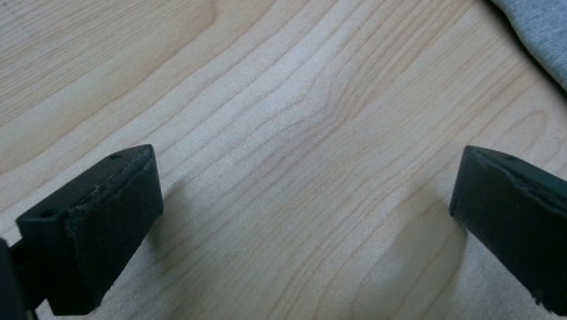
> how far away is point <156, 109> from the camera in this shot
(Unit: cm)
Approx. 10.9 centimetres
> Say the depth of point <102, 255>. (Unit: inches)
Approx. 2.4 inches
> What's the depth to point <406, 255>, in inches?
Approx. 3.5 inches
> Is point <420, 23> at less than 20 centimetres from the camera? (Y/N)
Y
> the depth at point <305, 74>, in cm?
Approx. 11.7 centimetres
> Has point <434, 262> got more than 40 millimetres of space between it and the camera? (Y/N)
Y
